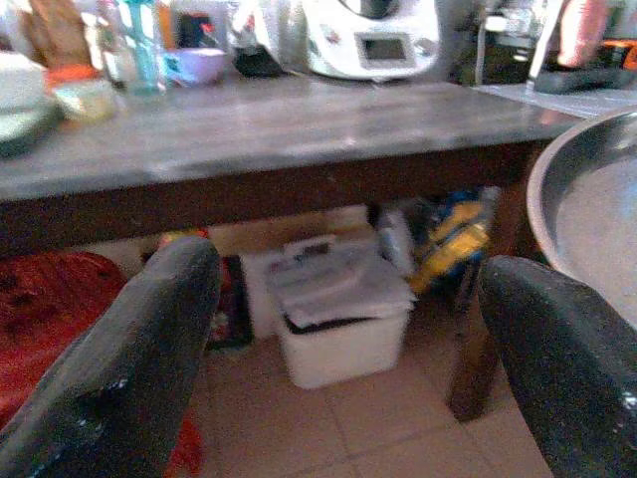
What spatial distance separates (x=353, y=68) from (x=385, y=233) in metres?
0.449

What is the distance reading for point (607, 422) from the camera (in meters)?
0.060

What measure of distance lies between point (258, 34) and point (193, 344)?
952 millimetres

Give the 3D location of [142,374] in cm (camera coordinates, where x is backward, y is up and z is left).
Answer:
(-6.2, -2.1, 2.7)

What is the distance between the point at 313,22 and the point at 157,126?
422 millimetres

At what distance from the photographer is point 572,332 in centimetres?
6.9

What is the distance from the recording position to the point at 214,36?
2.892 feet

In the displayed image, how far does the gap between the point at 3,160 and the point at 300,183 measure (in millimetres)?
306

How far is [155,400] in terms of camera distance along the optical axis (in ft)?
0.218

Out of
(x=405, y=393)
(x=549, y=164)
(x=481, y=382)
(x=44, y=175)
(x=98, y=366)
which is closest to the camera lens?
(x=98, y=366)

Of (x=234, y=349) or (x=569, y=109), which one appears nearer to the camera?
(x=569, y=109)

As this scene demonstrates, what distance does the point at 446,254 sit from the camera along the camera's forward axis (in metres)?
0.997

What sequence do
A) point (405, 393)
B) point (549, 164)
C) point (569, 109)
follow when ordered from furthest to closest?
point (405, 393)
point (569, 109)
point (549, 164)

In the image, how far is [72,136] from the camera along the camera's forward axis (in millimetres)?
492

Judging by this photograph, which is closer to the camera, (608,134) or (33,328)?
(608,134)

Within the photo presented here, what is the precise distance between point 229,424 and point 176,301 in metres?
0.967

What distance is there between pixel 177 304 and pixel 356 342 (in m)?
0.919

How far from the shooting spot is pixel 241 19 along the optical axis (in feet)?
2.924

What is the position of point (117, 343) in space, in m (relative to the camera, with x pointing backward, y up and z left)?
(-0.062, -0.016, 0.031)

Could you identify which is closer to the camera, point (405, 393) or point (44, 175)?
point (44, 175)

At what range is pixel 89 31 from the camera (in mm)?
778

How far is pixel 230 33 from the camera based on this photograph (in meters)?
0.902

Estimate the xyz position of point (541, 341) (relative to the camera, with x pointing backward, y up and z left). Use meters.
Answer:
(-0.076, -0.019, -0.042)
